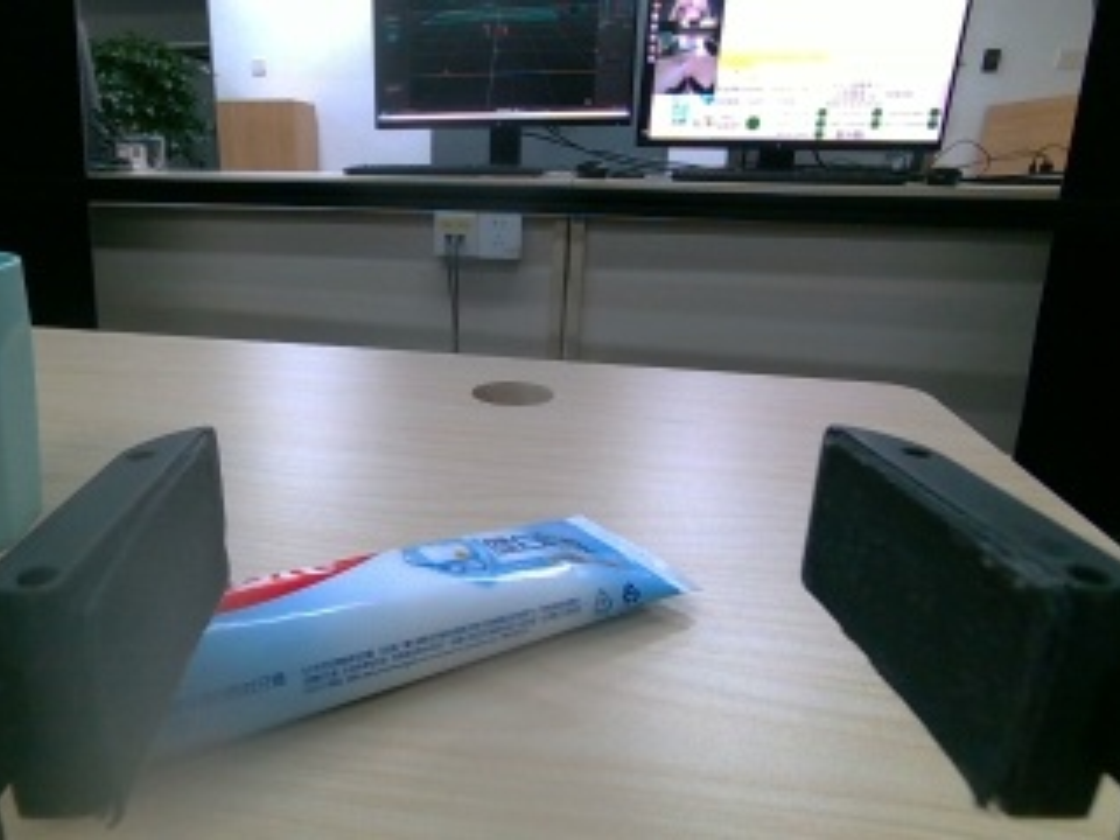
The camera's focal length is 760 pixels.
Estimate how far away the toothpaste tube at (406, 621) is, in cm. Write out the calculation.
Physical span ≈ 3.5 cm
Opposite edges: (385, 555), (424, 678)
Apparent span = √((424 - 385)² + (678 - 555)²) = 129 px
Depth = focal length · physical span / apparent span = 760 · 3.5 / 129 = 20.6 cm
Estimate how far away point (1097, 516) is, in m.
1.026
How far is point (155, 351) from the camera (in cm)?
55.4
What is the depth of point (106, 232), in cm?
161.5
